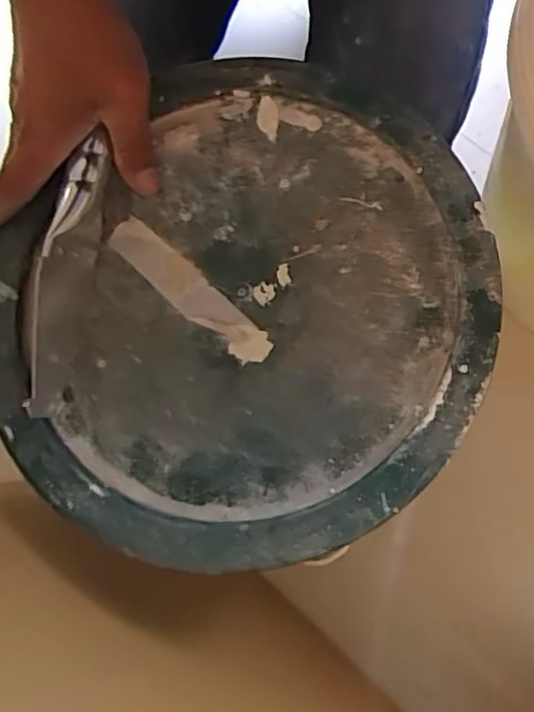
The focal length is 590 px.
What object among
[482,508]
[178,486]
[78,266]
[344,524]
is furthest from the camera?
[482,508]

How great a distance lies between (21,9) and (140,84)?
70 millimetres

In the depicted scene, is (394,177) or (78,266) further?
(78,266)

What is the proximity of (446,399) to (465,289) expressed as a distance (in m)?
0.064

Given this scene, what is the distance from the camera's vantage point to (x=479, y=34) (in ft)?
1.642

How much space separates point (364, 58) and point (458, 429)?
1.187ft

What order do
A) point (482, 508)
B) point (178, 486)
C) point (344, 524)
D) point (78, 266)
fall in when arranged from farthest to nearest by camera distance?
point (482, 508) > point (78, 266) > point (178, 486) > point (344, 524)

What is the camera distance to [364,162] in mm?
355

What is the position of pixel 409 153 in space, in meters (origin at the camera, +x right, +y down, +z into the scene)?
(0.088, -0.124, 0.339)

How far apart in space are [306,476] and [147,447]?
9.2 cm

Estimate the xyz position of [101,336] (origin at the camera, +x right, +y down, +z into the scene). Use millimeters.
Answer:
(-95, -15, 373)

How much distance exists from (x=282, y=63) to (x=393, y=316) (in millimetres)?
179

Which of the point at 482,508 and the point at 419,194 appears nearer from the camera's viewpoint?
the point at 419,194

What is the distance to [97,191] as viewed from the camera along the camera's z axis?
362 mm

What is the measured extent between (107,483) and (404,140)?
26.1cm

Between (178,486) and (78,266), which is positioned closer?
(178,486)

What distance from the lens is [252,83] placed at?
0.365 metres

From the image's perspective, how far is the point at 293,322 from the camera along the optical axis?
355mm

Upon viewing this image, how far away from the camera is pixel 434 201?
341 millimetres

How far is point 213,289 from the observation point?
1.204 ft

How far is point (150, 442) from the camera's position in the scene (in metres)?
0.360

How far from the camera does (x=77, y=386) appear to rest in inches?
14.66

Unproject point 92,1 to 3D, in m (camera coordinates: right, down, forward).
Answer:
(-0.095, -0.199, 0.324)
